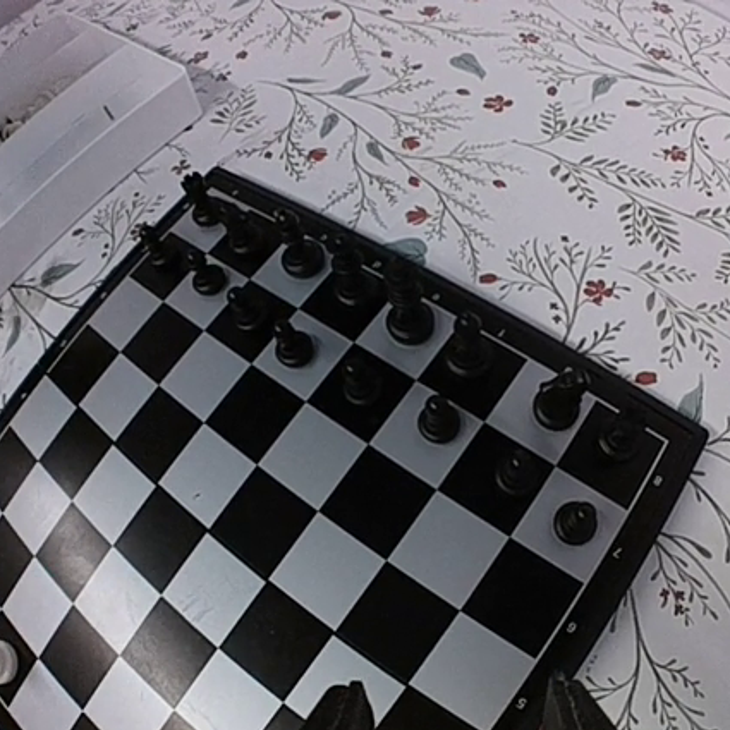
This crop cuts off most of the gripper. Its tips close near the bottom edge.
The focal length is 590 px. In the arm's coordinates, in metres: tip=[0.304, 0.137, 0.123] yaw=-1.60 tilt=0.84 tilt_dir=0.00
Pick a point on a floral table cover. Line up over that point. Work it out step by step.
Floral table cover: pixel (639, 179)
Where the gripper would land: (463, 675)
Offset right in the image ≈ 0.102 m
Offset up in the image ≈ 0.234 m
Image right, in the arm's axes = (cos(yaw), sin(yaw)) = (cos(-1.60), sin(-1.60)) = (-0.029, -1.000)
Image up, in the arm's axes = (-sin(yaw), cos(yaw)) = (1.000, -0.029)
Move = offset right * image right + offset up * image up = 0.102 * (-0.029, -1.000) + 0.234 * (1.000, -0.029) = (0.231, -0.109) m
New position = tip + move = (0.304, 0.137) + (0.231, -0.109) = (0.535, 0.028) m
Length of the move = sqrt(0.231^2 + (-0.109)^2) = 0.255 m
Lined up before the move (within 0.02 m)? 0.255 >= 0.02, so no
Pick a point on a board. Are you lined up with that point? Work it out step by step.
Board: pixel (208, 541)
Where the gripper would land: (463, 675)
Offset right in the image ≈ -0.095 m
Offset up in the image ≈ 0.047 m
Image right, in the arm's axes = (cos(yaw), sin(yaw)) = (cos(-1.60), sin(-1.60)) = (-0.029, -1.000)
Image up, in the arm's axes = (-sin(yaw), cos(yaw)) = (1.000, -0.029)
Move = offset right * image right + offset up * image up = -0.095 * (-0.029, -1.000) + 0.047 * (1.000, -0.029) = (0.050, 0.094) m
New position = tip + move = (0.304, 0.137) + (0.050, 0.094) = (0.354, 0.231) m
Length of the move = sqrt(0.050^2 + 0.094^2) = 0.106 m
Lined up (within 0.02 m)? 0.106 >= 0.02, so no
